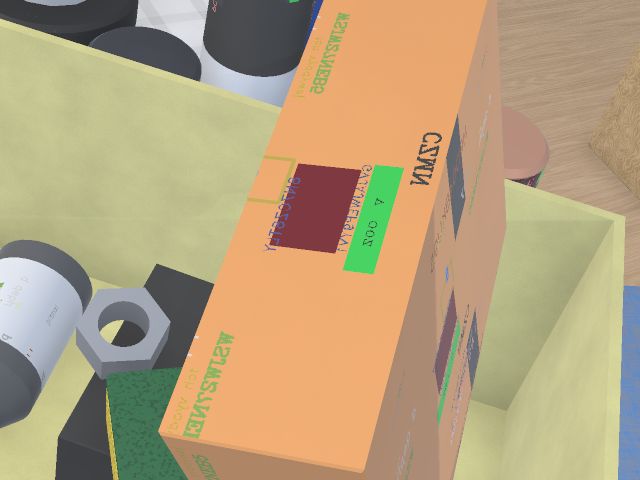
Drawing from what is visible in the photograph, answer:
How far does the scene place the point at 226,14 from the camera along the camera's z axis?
75.9 cm

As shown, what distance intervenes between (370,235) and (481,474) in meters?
0.33

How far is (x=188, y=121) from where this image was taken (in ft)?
1.86

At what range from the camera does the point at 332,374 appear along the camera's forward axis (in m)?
0.31

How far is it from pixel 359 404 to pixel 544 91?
78.33 inches

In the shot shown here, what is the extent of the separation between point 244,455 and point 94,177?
1.115ft

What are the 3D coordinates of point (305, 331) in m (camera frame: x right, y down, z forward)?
(-0.004, 0.027, 0.317)

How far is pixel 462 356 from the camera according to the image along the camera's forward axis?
43.6 cm

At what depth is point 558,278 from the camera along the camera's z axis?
1.904ft

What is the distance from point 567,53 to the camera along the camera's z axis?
2327 mm

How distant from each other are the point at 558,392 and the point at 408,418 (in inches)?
9.02

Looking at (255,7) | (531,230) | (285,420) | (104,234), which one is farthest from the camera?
(255,7)

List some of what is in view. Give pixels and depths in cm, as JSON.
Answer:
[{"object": "nut", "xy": [130, 311], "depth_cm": 52.5}]

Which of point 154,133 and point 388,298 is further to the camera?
point 154,133

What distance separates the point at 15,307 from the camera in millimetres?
564

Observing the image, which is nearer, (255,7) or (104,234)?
(104,234)

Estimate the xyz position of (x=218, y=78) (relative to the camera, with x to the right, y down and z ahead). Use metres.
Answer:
(-0.075, -0.120, 0.796)

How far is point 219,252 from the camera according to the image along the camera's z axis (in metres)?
0.63
